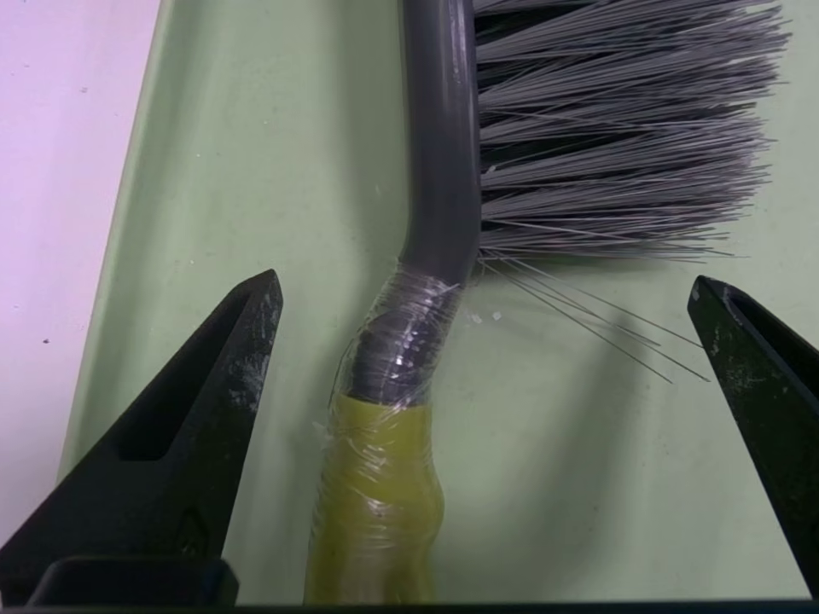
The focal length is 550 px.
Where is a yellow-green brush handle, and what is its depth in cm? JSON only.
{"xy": [380, 495], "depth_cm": 11.4}
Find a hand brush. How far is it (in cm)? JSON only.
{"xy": [588, 141], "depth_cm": 11.3}
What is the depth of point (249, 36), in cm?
14.6
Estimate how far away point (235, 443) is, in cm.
9.4
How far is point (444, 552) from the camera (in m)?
0.144
